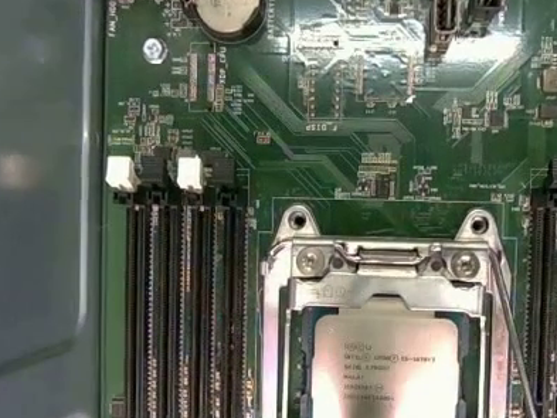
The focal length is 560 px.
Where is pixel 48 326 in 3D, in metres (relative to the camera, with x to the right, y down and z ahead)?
(-0.063, 0.032, 0.158)

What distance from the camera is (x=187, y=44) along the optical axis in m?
0.183

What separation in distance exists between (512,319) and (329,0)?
0.112 metres

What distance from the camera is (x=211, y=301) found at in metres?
0.176

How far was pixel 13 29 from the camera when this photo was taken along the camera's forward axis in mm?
146

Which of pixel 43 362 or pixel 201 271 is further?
pixel 201 271

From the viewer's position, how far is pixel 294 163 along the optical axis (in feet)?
0.576

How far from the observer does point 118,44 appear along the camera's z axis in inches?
7.31

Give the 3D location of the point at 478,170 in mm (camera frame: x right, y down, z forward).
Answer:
(61, -12, 167)

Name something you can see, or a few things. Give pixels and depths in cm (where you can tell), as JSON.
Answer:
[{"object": "thin wire locking lever", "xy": [530, 415]}, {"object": "coin battery", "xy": [228, 0], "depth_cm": 17.5}, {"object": "cpu cover", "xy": [383, 275], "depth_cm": 16.4}]

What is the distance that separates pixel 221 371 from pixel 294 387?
0.023 meters

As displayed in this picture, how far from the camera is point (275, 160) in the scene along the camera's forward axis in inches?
6.95

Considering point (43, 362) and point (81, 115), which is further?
point (81, 115)

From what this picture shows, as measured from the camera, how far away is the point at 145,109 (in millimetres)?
184

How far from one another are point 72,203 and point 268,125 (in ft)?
0.206

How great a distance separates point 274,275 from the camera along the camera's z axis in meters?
0.172

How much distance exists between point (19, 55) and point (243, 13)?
2.48 inches
